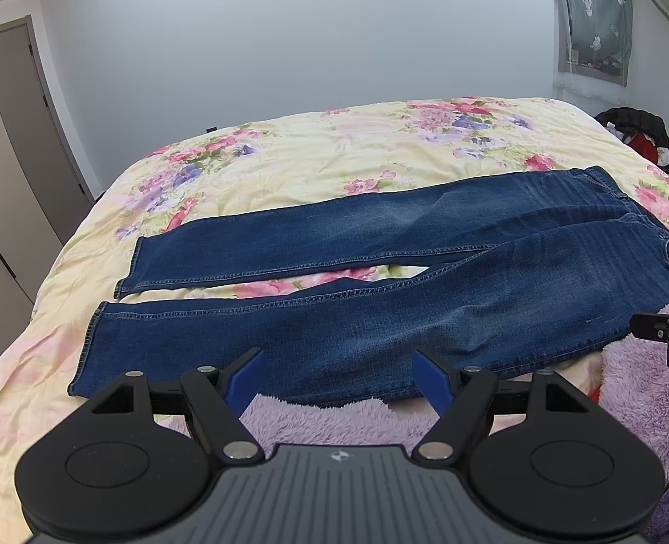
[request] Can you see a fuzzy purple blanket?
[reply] yes
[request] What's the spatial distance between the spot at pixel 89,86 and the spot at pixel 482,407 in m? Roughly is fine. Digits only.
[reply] 3.2
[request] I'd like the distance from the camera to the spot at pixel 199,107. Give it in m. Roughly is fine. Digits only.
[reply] 2.1
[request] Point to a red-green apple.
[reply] red-green apple not found
